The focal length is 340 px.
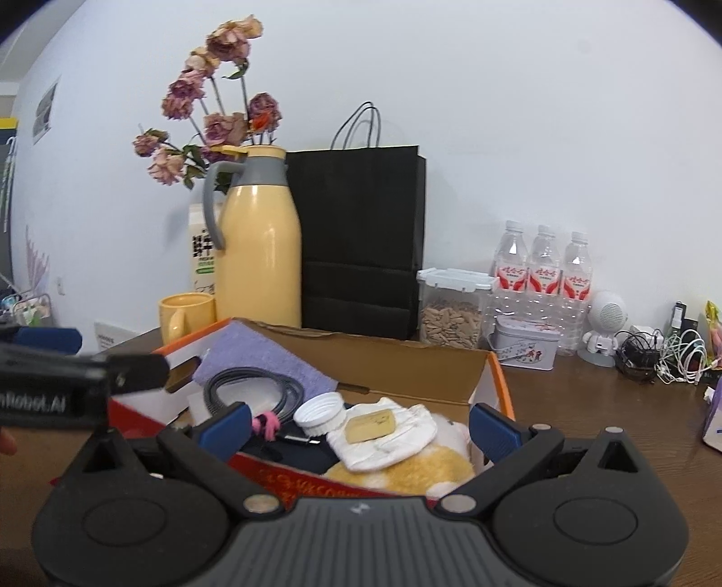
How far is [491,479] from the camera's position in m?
0.062

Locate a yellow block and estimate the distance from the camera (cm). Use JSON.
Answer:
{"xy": [371, 425], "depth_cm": 22.0}

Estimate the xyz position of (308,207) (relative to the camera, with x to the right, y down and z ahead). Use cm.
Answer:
(-9.3, -21.0, 56.5)

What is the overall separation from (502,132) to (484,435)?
1.986 ft

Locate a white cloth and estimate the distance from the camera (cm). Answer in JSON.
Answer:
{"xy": [397, 445], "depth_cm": 20.2}

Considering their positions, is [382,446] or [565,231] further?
[565,231]

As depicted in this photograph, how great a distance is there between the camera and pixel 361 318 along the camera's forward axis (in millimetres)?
571

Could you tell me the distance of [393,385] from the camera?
0.390 m

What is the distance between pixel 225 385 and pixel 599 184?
27.14 inches

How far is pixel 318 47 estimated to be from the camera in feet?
1.804

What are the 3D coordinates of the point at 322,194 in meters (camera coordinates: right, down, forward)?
(-0.068, -0.229, 0.552)

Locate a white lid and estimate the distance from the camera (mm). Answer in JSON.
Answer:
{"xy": [318, 411], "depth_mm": 252}

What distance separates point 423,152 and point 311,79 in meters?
0.308

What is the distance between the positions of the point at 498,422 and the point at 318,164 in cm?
55.3

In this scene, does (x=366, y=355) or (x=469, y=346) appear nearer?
(x=366, y=355)

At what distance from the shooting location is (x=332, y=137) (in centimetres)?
60.8

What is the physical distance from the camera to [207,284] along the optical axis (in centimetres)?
58.7

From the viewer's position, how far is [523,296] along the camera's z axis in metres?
0.538

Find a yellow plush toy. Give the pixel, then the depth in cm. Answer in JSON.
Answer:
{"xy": [406, 470], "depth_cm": 18.9}

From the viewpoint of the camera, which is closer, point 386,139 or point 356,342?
point 356,342

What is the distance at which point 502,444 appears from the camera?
10.0cm
